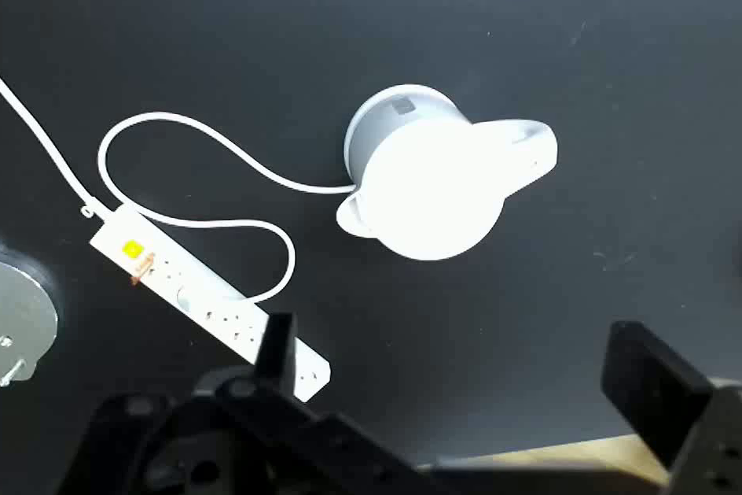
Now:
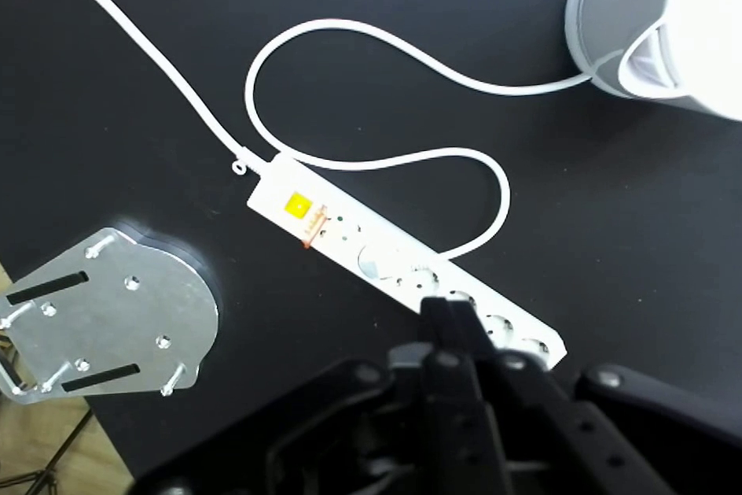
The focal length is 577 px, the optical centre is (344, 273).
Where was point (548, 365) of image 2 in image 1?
[317, 387]
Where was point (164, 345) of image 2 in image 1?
[6, 343]
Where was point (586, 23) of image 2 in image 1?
[349, 158]
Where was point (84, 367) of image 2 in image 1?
out of view
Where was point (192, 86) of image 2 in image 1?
[54, 143]
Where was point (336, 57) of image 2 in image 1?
[174, 142]
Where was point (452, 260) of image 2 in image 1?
[254, 303]
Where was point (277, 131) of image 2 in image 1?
[123, 186]
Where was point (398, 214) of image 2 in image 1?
[215, 263]
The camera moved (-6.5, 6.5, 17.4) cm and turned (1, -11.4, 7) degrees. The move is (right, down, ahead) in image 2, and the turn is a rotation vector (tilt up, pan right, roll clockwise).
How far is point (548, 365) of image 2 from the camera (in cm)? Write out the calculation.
In image 1: (317, 387)
Lens distortion: small
Without the rotation = (317, 387) rotated by (-1, 11.4, -7) degrees = (447, 394)
Parallax in x = 447 − 548 = -101 px
Pixels from centre = 447 − 344 = 103 px
Depth = (focal length × move right − pixels from centre × move ahead) / parallax = (577 × (-6.5) − 103 × 17.4) / (-101) = (-3750.5 − 1792.2) / (-101) = -5542.7 / (-101) = 54.9 cm
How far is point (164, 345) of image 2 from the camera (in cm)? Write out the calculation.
In image 1: (6, 343)
Lens distortion: small
Without the rotation = (6, 343) rotated by (-1, 11.4, -7) degrees = (155, 377)
Parallax in y = 377 − 345 = 32 px
Pixels from centre = 377 − 273 = 104 px
Depth = (focal length × move down − pixels from centre × move ahead) / parallax = (577 × 6.5 − 104 × 17.4) / 32 = (3750.5 − 1809.6) / 32 = 1940.9 / 32 = 60.7 cm
